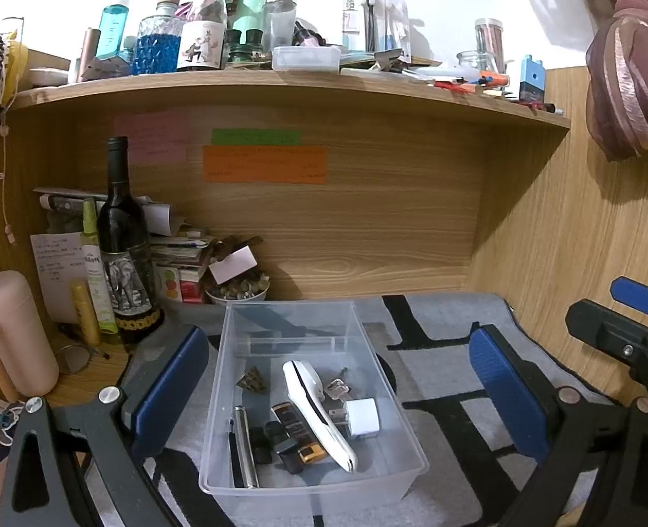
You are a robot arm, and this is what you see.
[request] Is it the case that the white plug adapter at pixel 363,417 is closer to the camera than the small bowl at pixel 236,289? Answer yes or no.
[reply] Yes
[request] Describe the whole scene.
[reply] A clear plastic bin with small odds and ends sits on a grey and black cloth in a wooden desk nook. Papers, bottles and a bowl are gathered on the left, and a curved shelf above is crowded with jars and other small items. Black gripper arms with blue pads reach in from both sides.
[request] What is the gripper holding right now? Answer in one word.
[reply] Nothing
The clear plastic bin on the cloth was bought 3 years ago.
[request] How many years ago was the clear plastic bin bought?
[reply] The clear plastic bin was bought 3 years ago.
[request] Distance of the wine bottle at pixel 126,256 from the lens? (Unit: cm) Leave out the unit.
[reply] 32.5
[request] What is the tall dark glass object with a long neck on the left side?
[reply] A wine bottle
